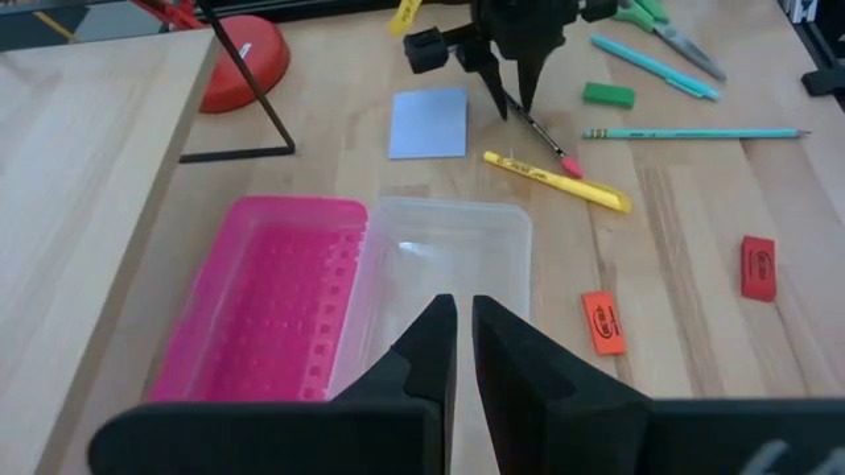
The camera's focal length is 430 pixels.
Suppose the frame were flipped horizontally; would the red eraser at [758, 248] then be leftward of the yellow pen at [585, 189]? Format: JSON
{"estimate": "yes"}
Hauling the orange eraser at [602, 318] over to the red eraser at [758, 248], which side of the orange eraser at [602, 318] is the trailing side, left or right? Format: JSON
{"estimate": "left"}
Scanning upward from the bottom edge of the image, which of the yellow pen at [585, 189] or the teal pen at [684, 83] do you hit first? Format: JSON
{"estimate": "the yellow pen"}
